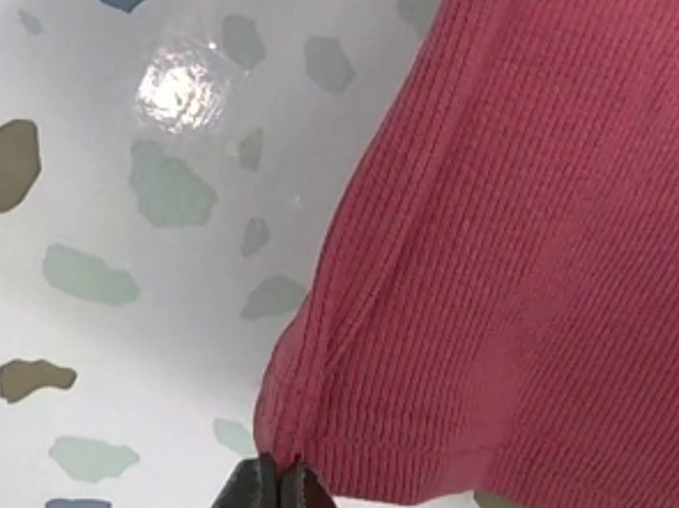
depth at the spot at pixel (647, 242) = 0.17 m
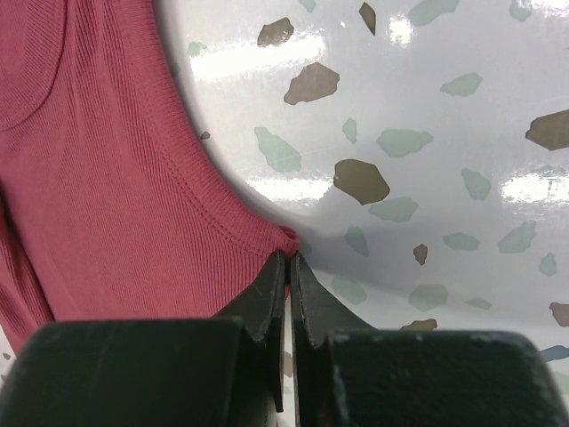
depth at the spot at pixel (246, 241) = 0.15 m
